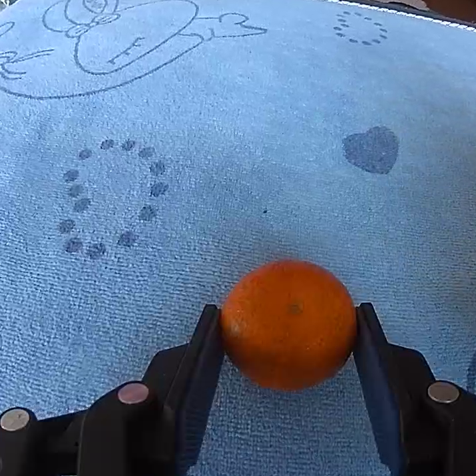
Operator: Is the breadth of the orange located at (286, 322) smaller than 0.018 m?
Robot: no
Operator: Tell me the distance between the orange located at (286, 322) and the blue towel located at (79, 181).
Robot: Between the orange located at (286, 322) and the blue towel located at (79, 181), the distance is 0.121 m.
